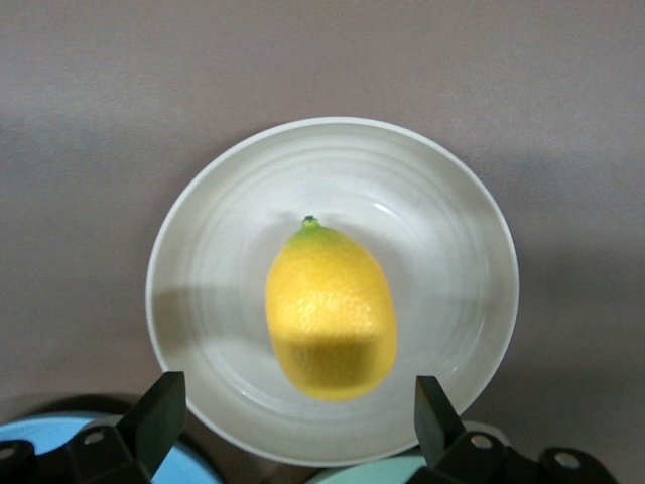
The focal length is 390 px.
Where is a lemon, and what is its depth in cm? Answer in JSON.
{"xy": [331, 312], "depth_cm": 16.6}
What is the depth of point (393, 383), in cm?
23.6
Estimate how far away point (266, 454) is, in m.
0.223
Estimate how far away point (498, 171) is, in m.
0.220
